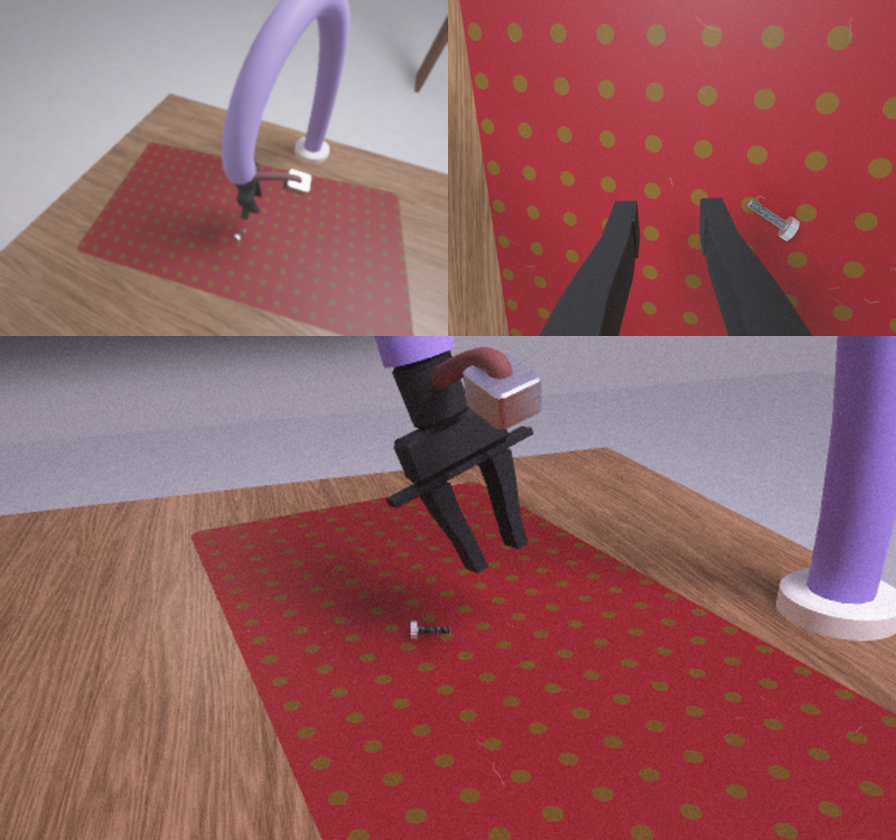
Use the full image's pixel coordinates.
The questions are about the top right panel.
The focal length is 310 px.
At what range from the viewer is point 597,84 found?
0.663 ft

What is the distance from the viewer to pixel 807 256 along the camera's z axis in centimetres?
19.7

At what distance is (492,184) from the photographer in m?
0.25

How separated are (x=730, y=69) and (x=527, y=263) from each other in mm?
227

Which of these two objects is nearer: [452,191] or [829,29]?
[829,29]

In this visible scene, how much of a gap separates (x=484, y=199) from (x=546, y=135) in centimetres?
9.0

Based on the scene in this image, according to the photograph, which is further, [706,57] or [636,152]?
[636,152]

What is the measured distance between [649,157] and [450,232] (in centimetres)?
21.0

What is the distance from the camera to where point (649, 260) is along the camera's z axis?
0.757ft

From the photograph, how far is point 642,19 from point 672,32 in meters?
0.02

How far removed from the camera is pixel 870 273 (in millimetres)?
190

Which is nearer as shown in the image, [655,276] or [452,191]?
[655,276]

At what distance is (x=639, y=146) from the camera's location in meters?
0.21

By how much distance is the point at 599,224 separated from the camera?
0.766 ft

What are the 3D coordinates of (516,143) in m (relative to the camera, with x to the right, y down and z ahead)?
(-0.117, -0.019, 0.233)

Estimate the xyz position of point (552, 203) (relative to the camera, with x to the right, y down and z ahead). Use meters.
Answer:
(-0.093, 0.027, 0.240)

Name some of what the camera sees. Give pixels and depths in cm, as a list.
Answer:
- bolt [784, 224]: 18.6 cm

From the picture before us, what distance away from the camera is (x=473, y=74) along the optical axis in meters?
0.23
